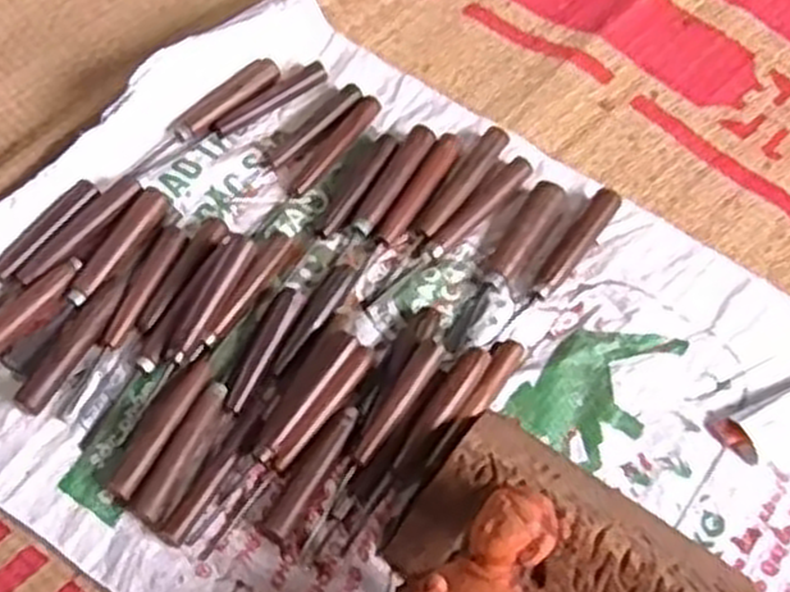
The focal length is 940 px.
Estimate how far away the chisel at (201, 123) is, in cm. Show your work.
Edges: (131, 176), (274, 62)
Real size ≈ 14.9 cm
Apparent size = √((274 − 131)² + (176 − 62)²) = 183 px
Depth = focal length × real size ÷ apparent size = 940 × 14.9 ÷ 183 = 76.5 cm
